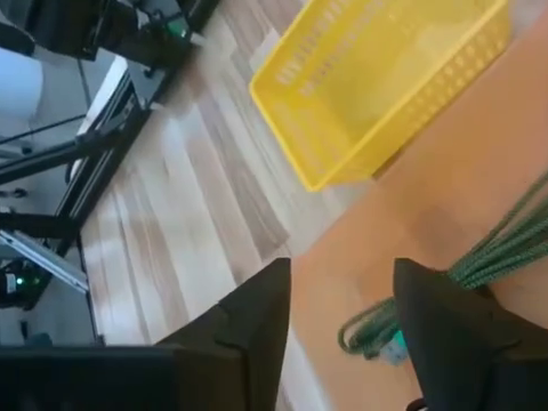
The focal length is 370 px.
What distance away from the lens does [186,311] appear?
41.7 cm

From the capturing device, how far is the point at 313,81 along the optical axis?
0.967 feet

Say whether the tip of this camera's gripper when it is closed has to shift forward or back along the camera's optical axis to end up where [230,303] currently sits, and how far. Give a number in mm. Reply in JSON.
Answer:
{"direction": "back", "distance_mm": 31}

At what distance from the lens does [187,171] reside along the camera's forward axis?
44.3 cm

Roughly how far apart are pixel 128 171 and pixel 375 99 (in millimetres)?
402

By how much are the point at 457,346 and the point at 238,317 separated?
42 mm

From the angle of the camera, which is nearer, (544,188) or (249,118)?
(544,188)

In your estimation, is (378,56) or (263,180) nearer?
(378,56)

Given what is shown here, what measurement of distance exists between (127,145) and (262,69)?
34.3 centimetres

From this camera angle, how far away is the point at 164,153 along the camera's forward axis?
486 mm

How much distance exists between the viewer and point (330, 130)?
28.9cm

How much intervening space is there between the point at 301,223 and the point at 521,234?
0.17 meters

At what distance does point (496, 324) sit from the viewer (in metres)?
0.06

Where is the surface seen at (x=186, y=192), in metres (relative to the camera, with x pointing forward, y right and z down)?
(0.441, -0.099, -0.015)

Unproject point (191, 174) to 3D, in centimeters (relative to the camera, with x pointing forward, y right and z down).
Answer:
(43.8, -9.3, -3.6)

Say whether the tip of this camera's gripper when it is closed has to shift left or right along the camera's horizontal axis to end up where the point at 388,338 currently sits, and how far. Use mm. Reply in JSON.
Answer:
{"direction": "right", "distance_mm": 45}

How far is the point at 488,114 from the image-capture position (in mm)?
212

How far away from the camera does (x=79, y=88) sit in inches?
128.51

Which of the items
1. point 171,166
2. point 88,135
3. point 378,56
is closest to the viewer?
point 378,56

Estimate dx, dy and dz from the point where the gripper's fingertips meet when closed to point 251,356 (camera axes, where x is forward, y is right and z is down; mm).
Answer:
(-44, -25, 6)

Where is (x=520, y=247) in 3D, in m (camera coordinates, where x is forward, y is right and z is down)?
(0.176, 0.124, 0.021)

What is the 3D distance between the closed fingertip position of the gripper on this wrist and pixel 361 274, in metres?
0.17

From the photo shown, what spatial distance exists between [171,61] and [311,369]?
37.7 centimetres

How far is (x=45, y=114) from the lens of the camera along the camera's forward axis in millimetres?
3892

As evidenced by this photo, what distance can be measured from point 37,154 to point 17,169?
0.03 m

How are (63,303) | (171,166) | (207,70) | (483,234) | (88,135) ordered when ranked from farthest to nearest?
(63,303) → (88,135) → (171,166) → (207,70) → (483,234)

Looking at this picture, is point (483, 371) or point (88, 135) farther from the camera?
point (88, 135)
